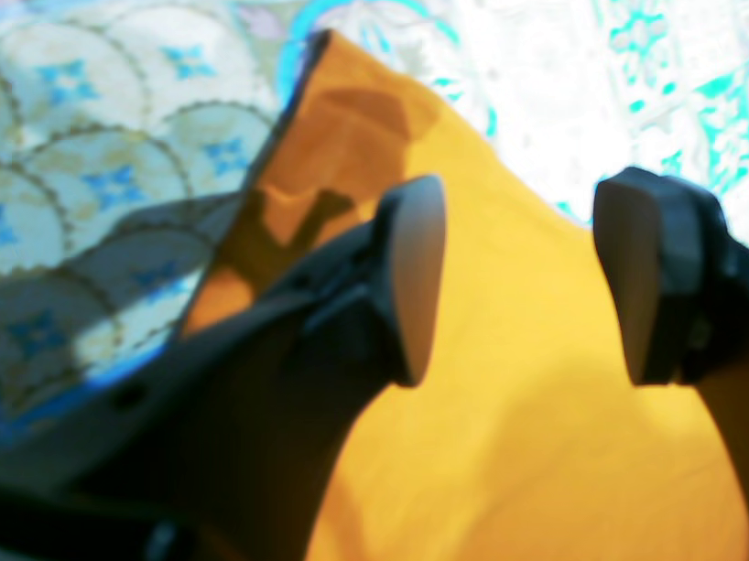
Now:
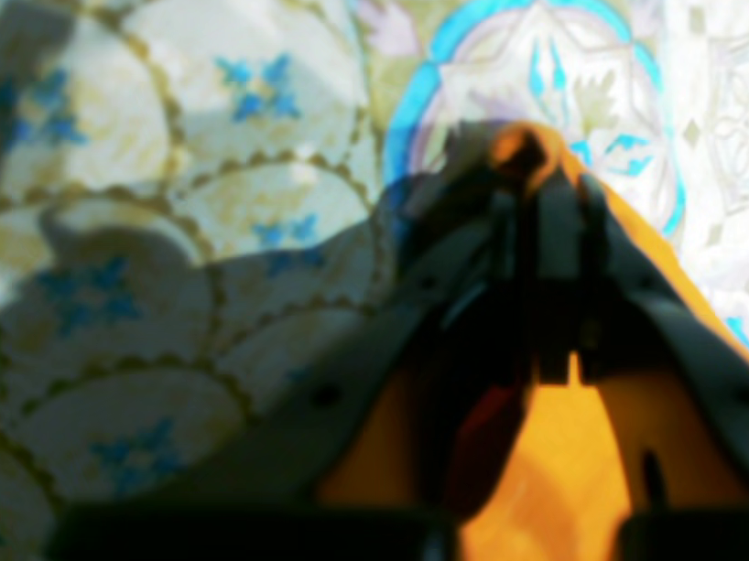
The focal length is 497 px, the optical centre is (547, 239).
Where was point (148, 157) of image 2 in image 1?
[133, 106]
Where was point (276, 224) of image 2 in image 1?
[216, 144]
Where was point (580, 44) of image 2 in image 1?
[394, 23]
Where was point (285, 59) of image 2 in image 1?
[200, 45]
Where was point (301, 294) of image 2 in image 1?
[238, 185]
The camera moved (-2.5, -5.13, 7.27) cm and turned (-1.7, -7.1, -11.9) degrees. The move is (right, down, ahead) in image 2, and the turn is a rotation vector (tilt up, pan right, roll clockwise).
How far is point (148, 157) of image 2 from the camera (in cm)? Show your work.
Same point in image 1: (133, 106)
Lens distortion: small
With the camera's turn undone = (133, 106) rotated by (1.7, 7.1, 11.9) degrees = (258, 31)
Parallax in y = 31 - 157 = -126 px
Pixels from centre = 31 - 239 = -208 px
Depth = (focal length * move down - pixels from centre * move ahead) / parallax = (497 * (-5.13) - (-208) * 7.27) / (-126) = (-2549.61 - (-1512.16)) / (-126) = -1037.45 / (-126) = 8.2 cm
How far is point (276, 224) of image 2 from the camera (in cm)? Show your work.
Same point in image 1: (216, 144)
Lens distortion: small
With the camera's turn undone = (216, 144) rotated by (1.7, 7.1, 11.9) degrees = (322, 79)
Parallax in y = 79 - 224 = -145 px
Pixels from centre = 79 - 239 = -160 px
Depth = (focal length * move down - pixels from centre * move ahead) / parallax = (497 * (-5.13) - (-160) * 7.27) / (-145) = (-2549.61 - (-1163.2)) / (-145) = -1386.41 / (-145) = 9.6 cm
